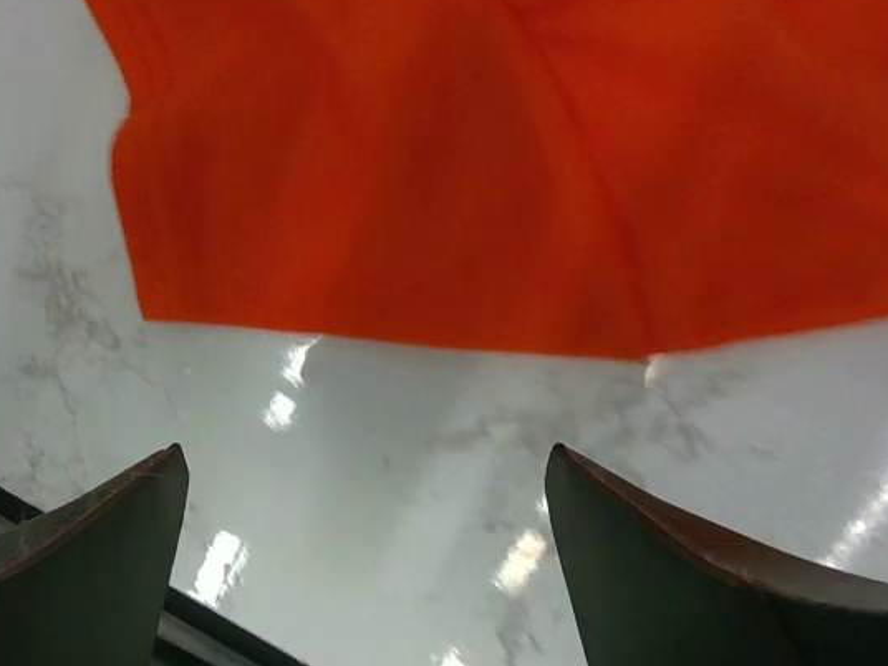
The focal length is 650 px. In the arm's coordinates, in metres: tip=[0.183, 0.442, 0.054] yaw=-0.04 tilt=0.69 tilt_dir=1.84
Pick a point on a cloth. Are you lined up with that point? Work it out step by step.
Cloth: pixel (569, 166)
Spot straight below the gripper: (399, 420)
Offset right in the image ≈ 0.043 m
Offset up in the image ≈ 0.067 m
Image right, in the arm's axes = (cos(yaw), sin(yaw)) = (cos(-0.04), sin(-0.04)) = (0.999, -0.040)
Image up, in the arm's axes = (-sin(yaw), cos(yaw)) = (0.040, 0.999)
Move = offset right × image right + offset up × image up = 0.043 × (0.999, -0.040) + 0.067 × (0.040, 0.999) = (0.046, 0.065) m
Goal = tip + move = (0.183, 0.442) + (0.046, 0.065) = (0.229, 0.507) m
Distance to move = √(0.046² + 0.065²) = 0.080 m
Lined up (within 0.02 m)? 0.080 ≥ 0.02, so no
